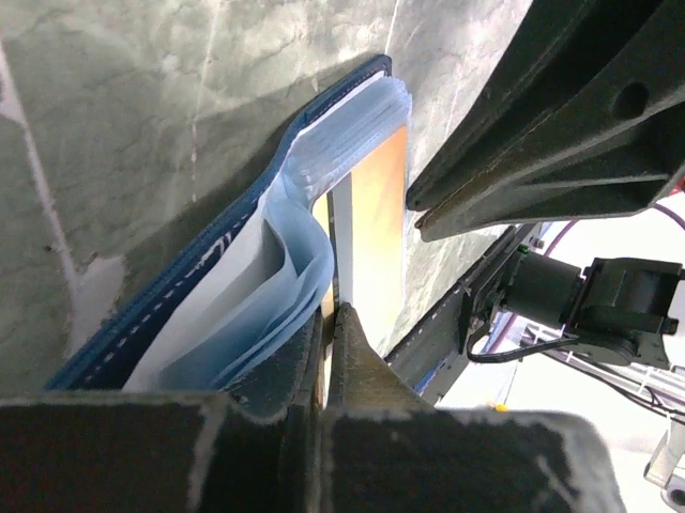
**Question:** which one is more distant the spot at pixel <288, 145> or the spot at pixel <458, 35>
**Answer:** the spot at pixel <458, 35>

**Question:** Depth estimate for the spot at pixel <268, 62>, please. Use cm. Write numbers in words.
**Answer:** thirteen centimetres

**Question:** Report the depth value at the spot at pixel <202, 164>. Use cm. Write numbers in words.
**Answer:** twelve centimetres

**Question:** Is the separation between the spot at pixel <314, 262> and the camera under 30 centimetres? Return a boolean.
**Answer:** true

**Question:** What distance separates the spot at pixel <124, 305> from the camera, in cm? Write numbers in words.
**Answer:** eleven centimetres

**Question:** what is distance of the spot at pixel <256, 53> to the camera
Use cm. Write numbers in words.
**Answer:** twelve centimetres

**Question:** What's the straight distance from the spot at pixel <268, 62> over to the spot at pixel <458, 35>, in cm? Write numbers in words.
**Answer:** twelve centimetres

